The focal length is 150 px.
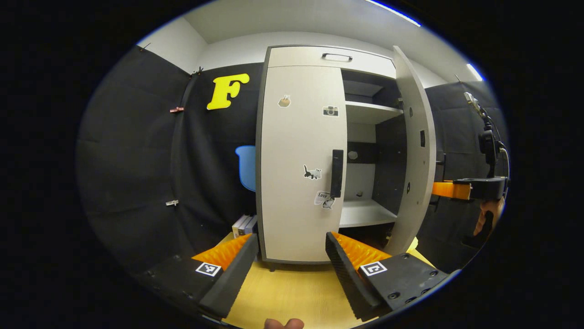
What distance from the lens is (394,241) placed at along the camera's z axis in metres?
0.38

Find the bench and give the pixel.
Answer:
[292, 292]

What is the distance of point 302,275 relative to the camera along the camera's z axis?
1.635 ft

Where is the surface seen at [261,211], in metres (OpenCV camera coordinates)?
(-0.097, 0.170, 0.455)

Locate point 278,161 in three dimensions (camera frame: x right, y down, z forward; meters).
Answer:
(-0.035, -0.016, 0.430)

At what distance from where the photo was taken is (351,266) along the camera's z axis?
7.2 centimetres

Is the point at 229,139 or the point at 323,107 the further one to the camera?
the point at 229,139

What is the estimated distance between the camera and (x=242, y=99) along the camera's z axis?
2.675ft

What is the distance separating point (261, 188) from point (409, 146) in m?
0.53

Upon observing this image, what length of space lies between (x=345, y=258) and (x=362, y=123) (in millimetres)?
749

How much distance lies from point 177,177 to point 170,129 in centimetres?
38.5

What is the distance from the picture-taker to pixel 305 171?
0.43 metres

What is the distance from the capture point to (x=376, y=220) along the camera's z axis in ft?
1.46

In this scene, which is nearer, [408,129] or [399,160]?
[408,129]

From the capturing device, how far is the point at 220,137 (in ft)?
2.73

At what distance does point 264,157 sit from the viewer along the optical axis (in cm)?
43.2

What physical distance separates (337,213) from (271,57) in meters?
0.68

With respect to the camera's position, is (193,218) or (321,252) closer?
(321,252)

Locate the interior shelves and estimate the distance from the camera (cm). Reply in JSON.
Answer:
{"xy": [365, 212], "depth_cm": 54.2}
